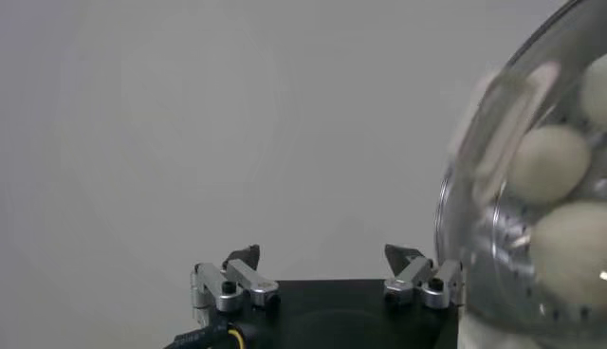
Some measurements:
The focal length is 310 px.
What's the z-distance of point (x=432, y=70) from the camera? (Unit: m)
roughly 0.49 metres
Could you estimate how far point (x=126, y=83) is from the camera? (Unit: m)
roughly 0.55 metres
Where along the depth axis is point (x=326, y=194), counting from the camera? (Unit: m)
roughly 0.52 metres
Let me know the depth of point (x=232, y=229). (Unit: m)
roughly 0.54 metres
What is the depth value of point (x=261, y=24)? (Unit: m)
roughly 0.52 metres
